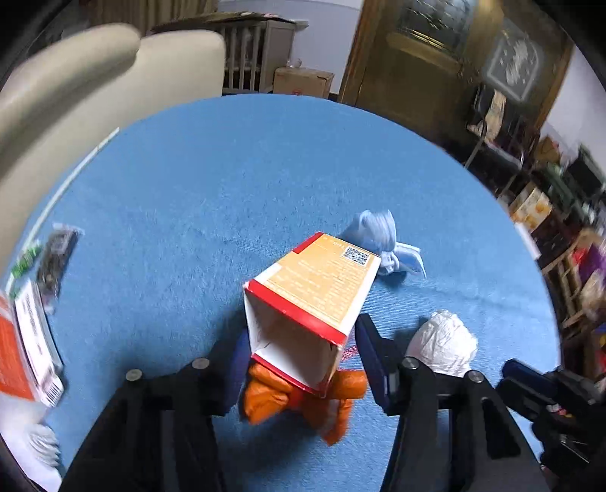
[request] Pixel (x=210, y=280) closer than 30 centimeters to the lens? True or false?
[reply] true
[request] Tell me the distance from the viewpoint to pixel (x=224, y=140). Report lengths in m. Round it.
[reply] about 0.28 meters
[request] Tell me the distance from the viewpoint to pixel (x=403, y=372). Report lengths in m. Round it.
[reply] about 0.07 meters
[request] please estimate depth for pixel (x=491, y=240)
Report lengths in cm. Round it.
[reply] about 26 centimeters
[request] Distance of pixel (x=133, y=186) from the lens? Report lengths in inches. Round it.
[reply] about 8 inches
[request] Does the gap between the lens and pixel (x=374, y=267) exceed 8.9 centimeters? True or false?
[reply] true
